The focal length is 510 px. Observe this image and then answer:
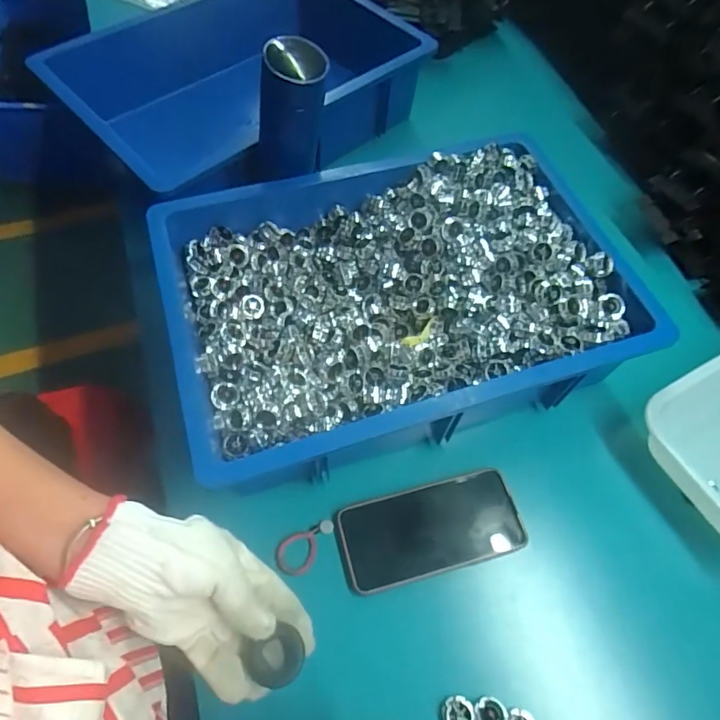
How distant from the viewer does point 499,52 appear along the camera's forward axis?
0.995 m

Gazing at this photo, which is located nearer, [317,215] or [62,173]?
[317,215]

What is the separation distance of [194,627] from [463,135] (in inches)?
32.46

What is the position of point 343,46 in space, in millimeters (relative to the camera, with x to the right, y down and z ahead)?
(-32, -601, 979)

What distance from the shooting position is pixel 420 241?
562mm

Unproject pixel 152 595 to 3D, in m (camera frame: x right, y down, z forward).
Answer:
(-0.128, 0.145, 0.315)

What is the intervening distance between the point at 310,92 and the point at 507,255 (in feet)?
0.871

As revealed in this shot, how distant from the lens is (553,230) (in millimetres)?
575

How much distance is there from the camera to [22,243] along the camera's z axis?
169.4 cm

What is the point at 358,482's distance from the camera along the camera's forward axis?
0.530 m

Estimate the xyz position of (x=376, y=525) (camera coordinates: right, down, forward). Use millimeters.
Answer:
(15, 157, 482)

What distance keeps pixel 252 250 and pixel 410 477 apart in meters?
0.309

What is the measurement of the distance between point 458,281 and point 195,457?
0.340 metres

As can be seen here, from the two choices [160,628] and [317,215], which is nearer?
[160,628]

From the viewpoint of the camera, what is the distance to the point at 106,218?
5.211 ft

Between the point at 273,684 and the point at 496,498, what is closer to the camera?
the point at 273,684

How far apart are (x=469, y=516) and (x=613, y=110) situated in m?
0.753

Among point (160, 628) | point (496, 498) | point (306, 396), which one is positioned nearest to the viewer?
point (160, 628)

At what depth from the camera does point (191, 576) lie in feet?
1.049

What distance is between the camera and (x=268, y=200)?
0.576 meters

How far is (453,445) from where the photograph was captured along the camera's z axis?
0.549m

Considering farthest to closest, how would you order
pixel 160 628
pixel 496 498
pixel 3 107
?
pixel 3 107, pixel 496 498, pixel 160 628

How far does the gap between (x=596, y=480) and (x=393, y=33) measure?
2.602ft
